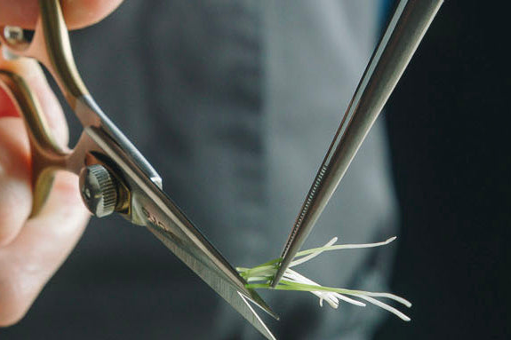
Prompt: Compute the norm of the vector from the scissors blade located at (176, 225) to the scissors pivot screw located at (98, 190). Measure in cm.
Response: 2.5 centimetres

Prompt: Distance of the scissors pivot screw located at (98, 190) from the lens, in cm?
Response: 30.8 centimetres

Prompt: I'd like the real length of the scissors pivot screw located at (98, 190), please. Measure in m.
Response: 0.014 metres

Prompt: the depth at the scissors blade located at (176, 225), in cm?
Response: 29.9 centimetres

